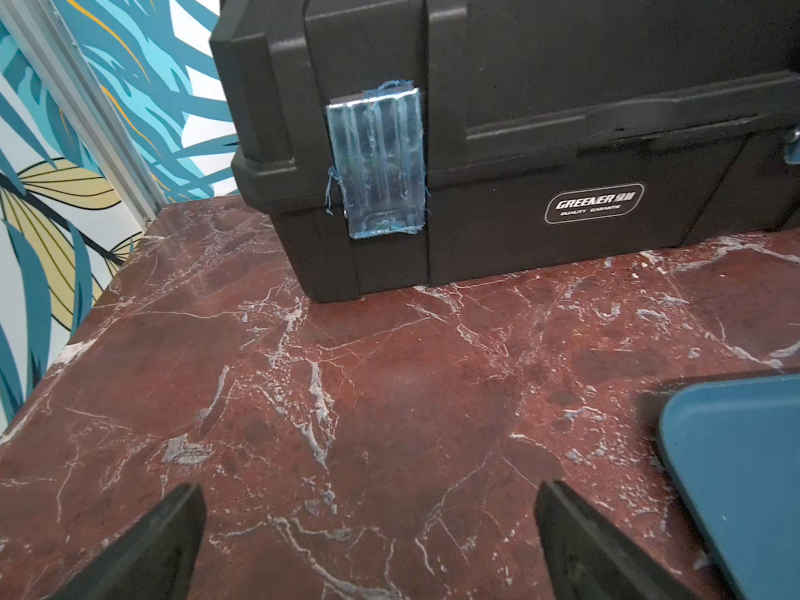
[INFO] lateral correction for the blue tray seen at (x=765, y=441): Right
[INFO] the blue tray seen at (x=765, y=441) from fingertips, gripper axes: Right: 18.9 cm, down: 4.4 cm and forward: 5.6 cm
